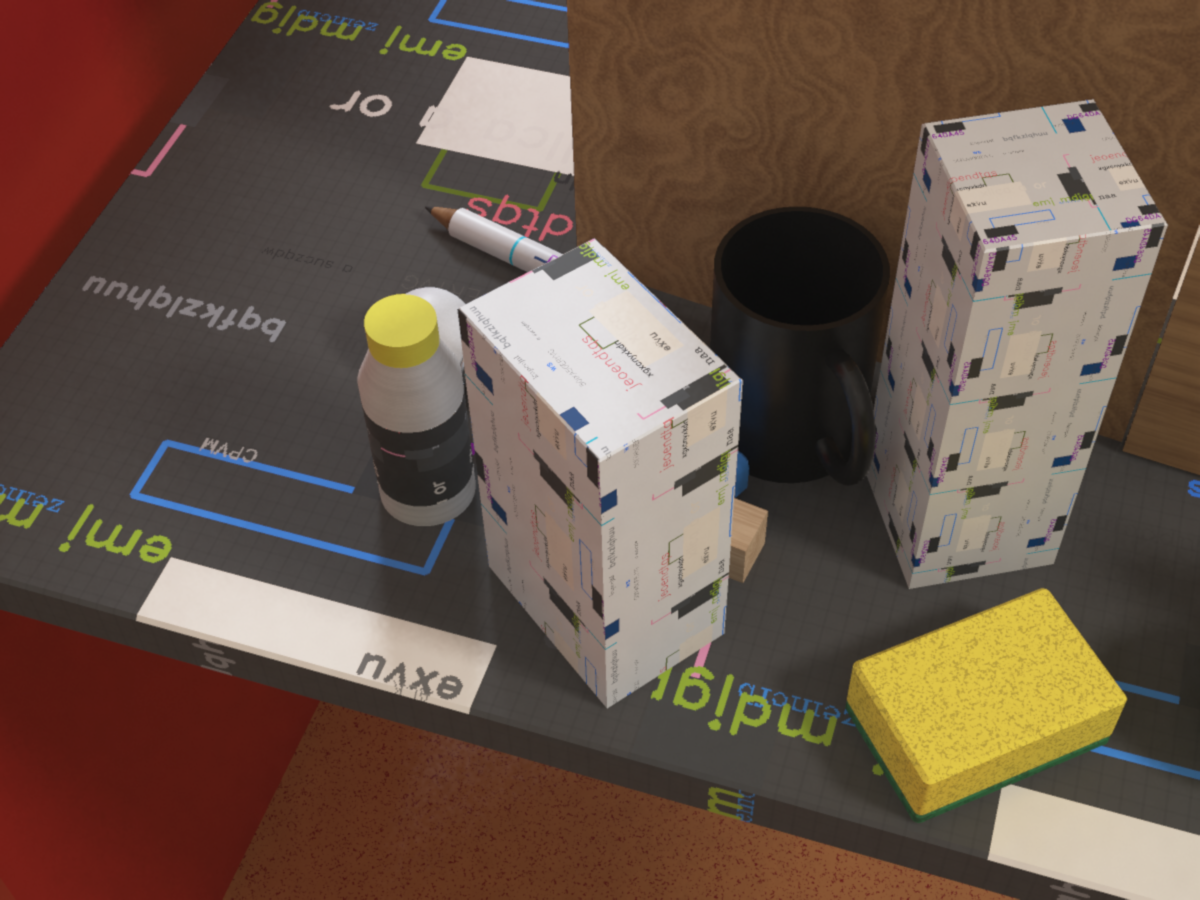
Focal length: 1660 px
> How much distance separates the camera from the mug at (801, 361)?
27.8 in
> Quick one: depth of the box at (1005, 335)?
24.0 in
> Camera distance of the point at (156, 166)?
36.2 in
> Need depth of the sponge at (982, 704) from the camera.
25.8 in
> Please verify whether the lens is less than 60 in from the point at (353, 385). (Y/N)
Y
